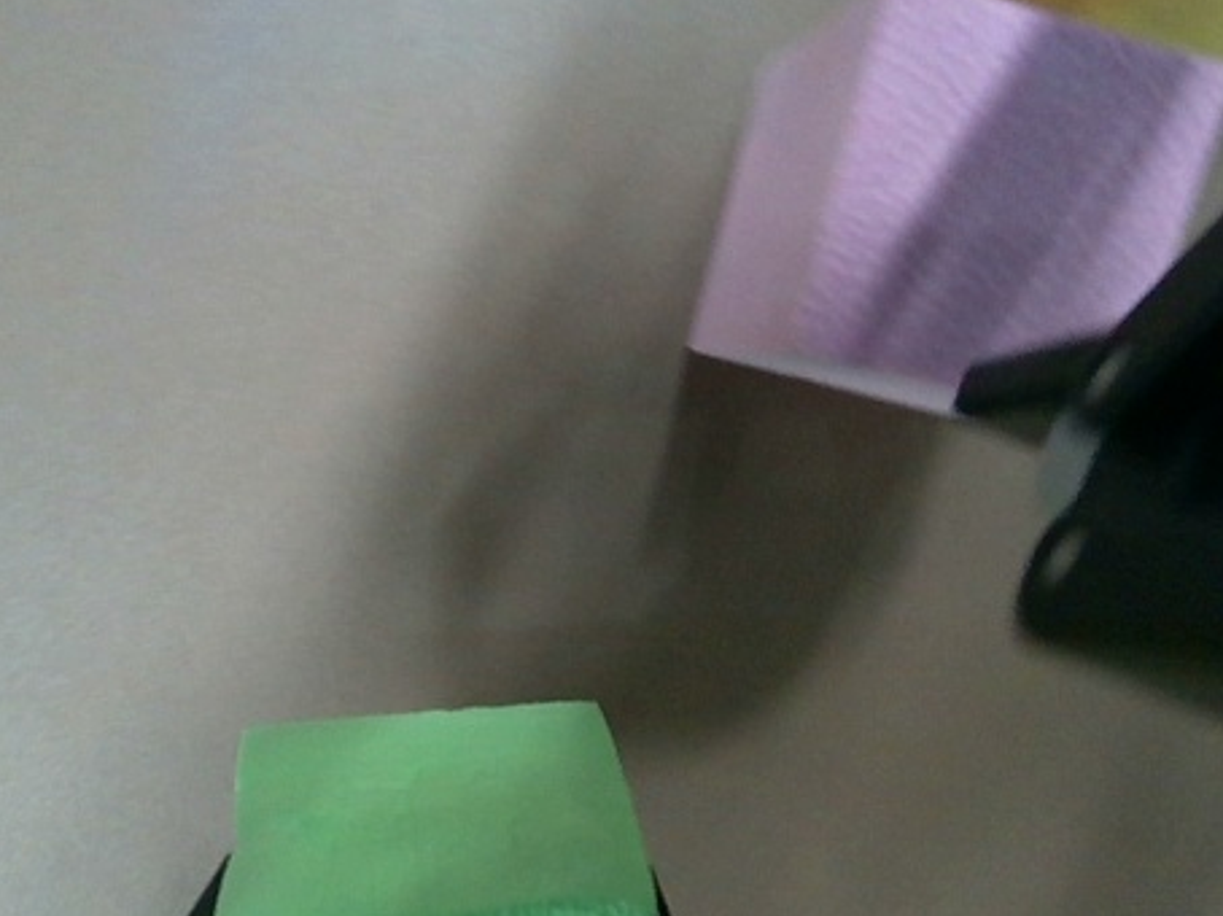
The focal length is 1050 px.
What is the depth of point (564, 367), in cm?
22.6
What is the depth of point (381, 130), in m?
0.213
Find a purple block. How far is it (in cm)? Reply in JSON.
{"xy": [971, 173], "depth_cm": 16.1}
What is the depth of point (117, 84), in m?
0.208
